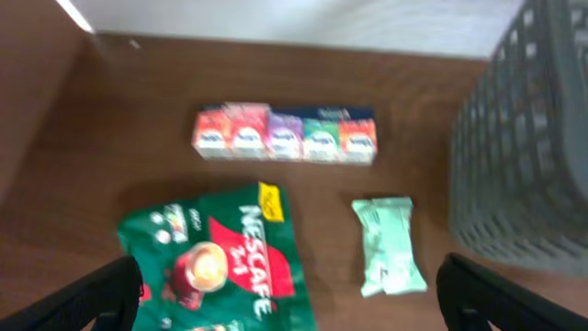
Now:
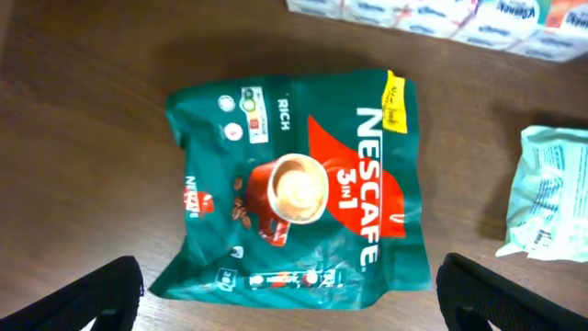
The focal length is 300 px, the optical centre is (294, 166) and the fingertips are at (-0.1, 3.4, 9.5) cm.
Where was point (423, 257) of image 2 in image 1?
[308, 307]
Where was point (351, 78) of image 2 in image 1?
[236, 191]
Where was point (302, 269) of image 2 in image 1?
[213, 324]
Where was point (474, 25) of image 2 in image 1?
[307, 151]
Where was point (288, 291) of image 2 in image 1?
out of view
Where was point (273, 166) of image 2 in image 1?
[189, 254]
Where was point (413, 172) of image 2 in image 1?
[293, 246]
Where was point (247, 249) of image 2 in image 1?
[174, 319]
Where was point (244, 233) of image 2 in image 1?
[171, 307]
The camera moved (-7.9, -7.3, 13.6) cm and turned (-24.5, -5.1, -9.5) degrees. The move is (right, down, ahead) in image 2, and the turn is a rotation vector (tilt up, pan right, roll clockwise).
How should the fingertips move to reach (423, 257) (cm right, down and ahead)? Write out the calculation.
Match in image 1: (308, 307)
Lens distortion: small
With the camera's turn undone = (308, 307) rotated by (24.5, 5.1, 9.5) degrees = (321, 173)
Shift in x = 321 - 423 = -102 px
Pixels from centre = 321 - 294 = 27 px
Depth = (focal length * move right - pixels from centre * move ahead) / shift = (300 * (-7.9) - 27 * 13.6) / (-102) = (-2370 - 367.2) / (-102) = -2737.2 / (-102) = 26.8 cm
Right of the camera = (x - centre x) * depth / focal length = (423 - 294) * 26.8 / 300 = 11.5 cm
Down from the camera = (y - centre y) * depth / focal length = (257 - 166) * 26.8 / 300 = 8.1 cm
Offset = (right, down, depth) - fingertips = (11.5, 8.1, 26.8) - (-0.1, 3.4, 9.5) = (11.6, 4.7, 17.3) cm
Between the fingers? no
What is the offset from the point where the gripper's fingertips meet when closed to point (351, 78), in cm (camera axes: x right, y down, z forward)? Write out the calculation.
Match in image 1: (236, 191)
Lens distortion: small
With the camera's turn undone = (236, 191) rotated by (24.5, 5.1, 9.5) degrees = (268, 51)
Shift in x = 268 - 351 = -83 px
Pixels from centre = 268 - 294 = -26 px
Depth = (focal length * move right - pixels from centre * move ahead) / shift = (300 * (-7.9) - (-26) * 13.6) / (-83) = (-2370 - (-353.6)) / (-83) = -2016.4 / (-83) = 24.3 cm
Right of the camera = (x - centre x) * depth / focal length = (351 - 294) * 24.3 / 300 = 4.6 cm
Down from the camera = (y - centre y) * depth / focal length = (78 - 166) * 24.3 / 300 = -7.1 cm
Offset = (right, down, depth) - fingertips = (4.6, -7.1, 24.3) - (-0.1, 3.4, 9.5) = (4.7, -10.5, 14.8) cm
Between the fingers? no
